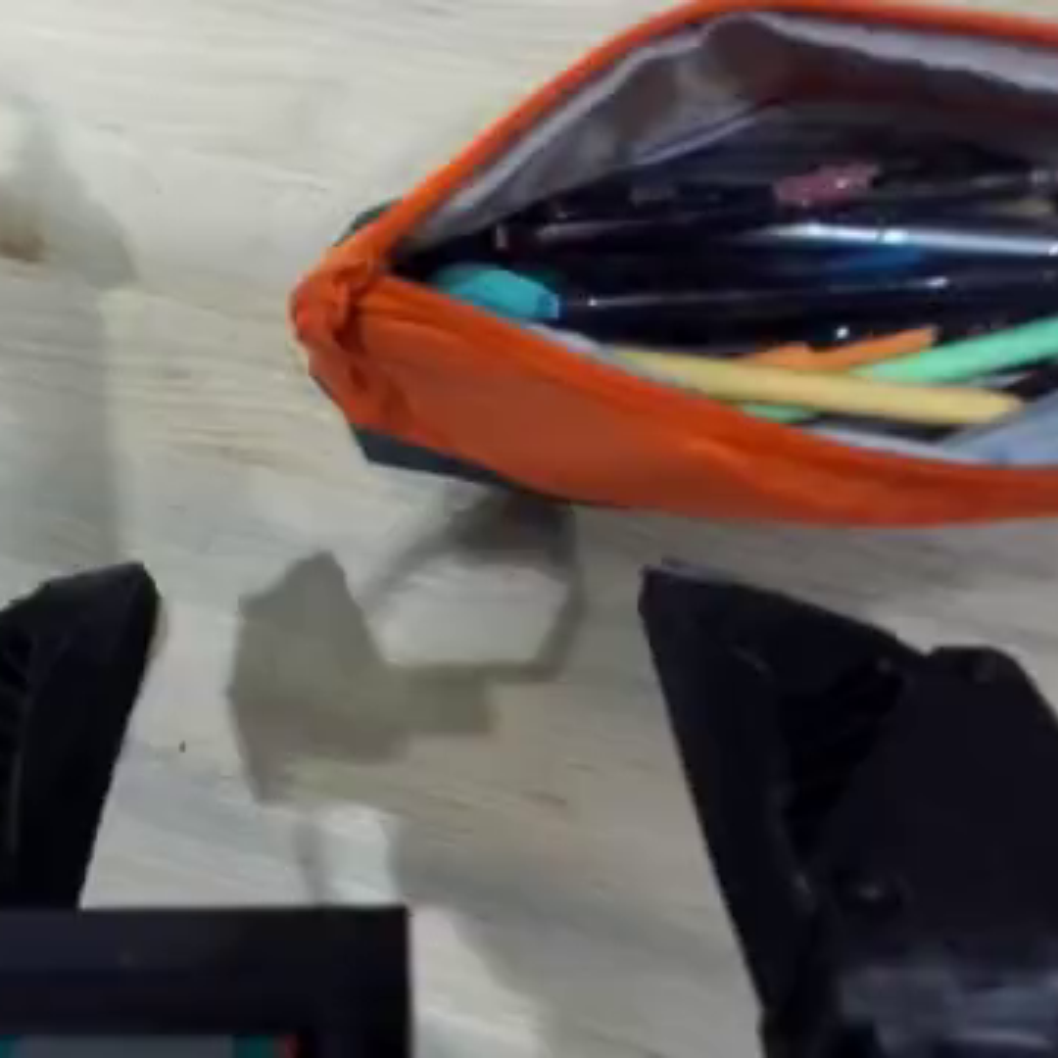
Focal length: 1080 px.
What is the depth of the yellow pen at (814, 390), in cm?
26.5
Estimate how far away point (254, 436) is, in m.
0.329
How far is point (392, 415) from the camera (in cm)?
27.2
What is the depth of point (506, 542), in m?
0.317
